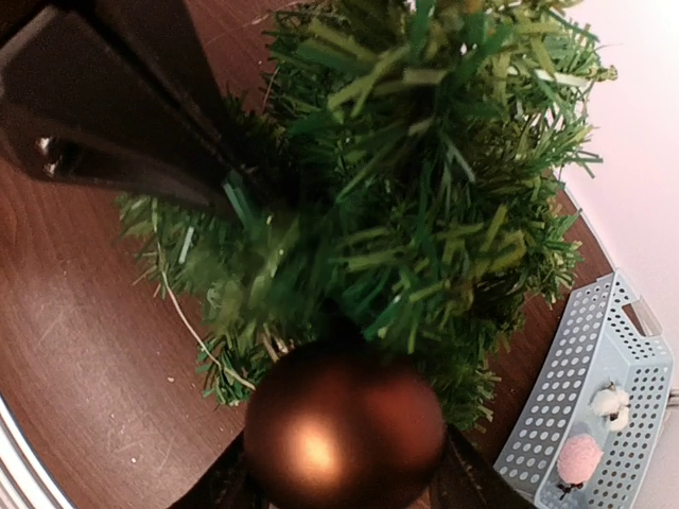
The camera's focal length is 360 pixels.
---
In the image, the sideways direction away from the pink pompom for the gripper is left.
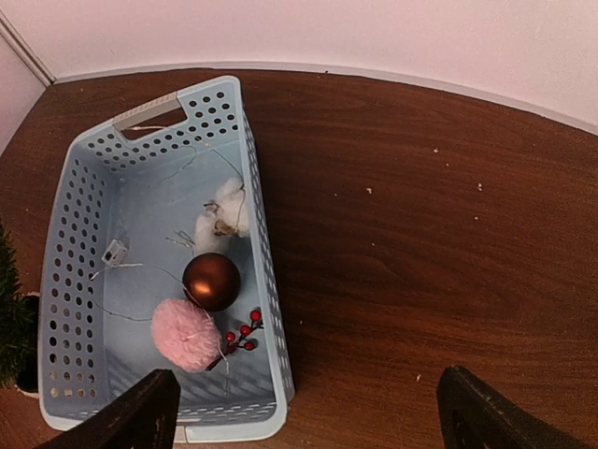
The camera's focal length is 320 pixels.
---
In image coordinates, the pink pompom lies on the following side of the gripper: left.
